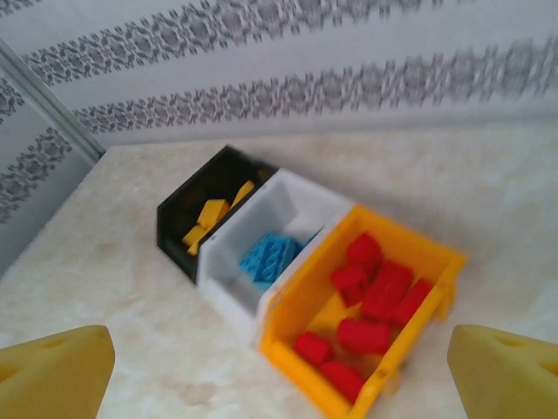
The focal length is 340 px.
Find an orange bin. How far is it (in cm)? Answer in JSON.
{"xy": [307, 305], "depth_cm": 36.0}
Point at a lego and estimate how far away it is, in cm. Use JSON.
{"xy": [315, 349], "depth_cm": 33.0}
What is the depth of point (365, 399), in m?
0.257
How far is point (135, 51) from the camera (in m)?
0.587
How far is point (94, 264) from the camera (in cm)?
58.0
